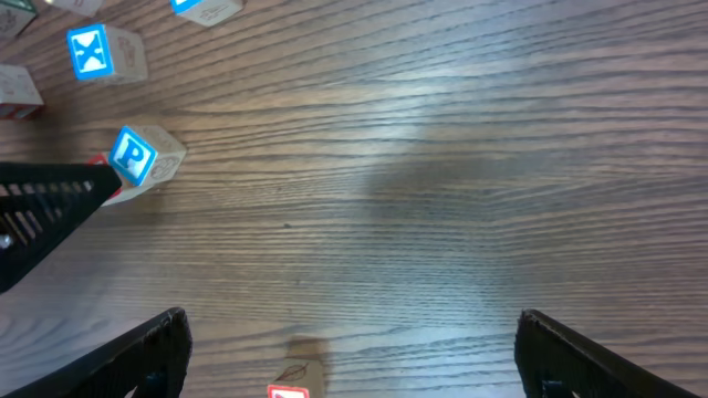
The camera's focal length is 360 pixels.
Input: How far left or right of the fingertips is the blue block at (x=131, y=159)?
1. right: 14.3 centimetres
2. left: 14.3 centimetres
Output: 2. left: 14.3 centimetres
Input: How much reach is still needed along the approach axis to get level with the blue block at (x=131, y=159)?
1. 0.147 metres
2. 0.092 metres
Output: 1. 0.147 metres
